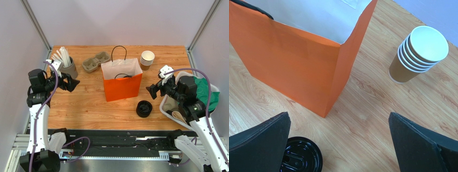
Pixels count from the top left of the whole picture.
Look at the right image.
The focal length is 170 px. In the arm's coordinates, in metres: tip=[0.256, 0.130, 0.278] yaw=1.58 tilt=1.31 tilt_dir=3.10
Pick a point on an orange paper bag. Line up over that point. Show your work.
Orange paper bag: pixel (291, 57)
Spot straight below the gripper: (319, 152)
Gap right in the image: about -0.055 m
Gap up in the image: about 0.098 m
Image right, in the arm's axes = (cos(yaw), sin(yaw)) = (cos(1.58), sin(1.58)) = (-0.009, 1.000)
Image up, in the arm's axes = (-sin(yaw), cos(yaw)) = (-1.000, -0.009)
Move = gap right * image right + gap up * image up = -0.055 * (-0.009, 1.000) + 0.098 * (-1.000, -0.009) = (-0.098, -0.056) m
New position = tip + move = (0.256, 0.130) + (-0.098, -0.056) = (0.158, 0.074) m
Distance to move = sqrt((-0.098)^2 + (-0.056)^2) = 0.113 m
Lined up before moving (within 0.02 m)? 0.113 >= 0.02, so no
